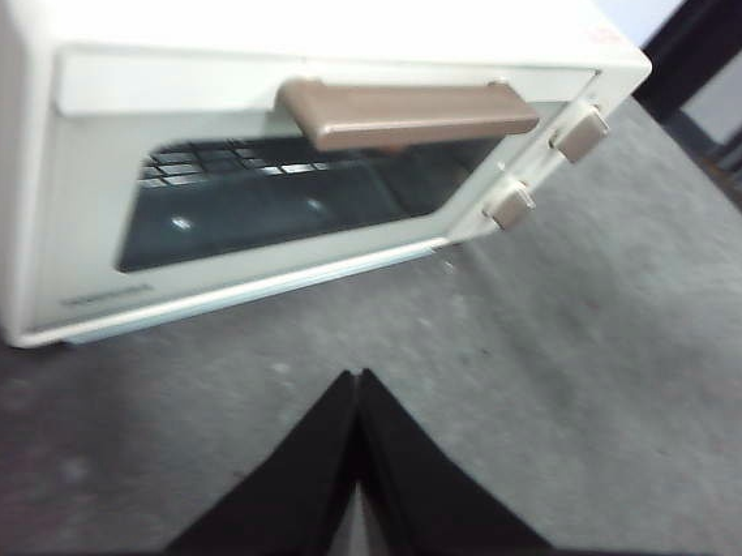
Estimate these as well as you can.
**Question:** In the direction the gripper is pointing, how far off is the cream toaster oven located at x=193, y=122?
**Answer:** Roughly 0.107 m.

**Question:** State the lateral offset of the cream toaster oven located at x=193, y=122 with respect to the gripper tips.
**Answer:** Close to 0.059 m left.

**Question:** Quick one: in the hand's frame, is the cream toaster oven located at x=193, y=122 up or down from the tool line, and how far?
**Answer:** 0.038 m up in the tool frame.

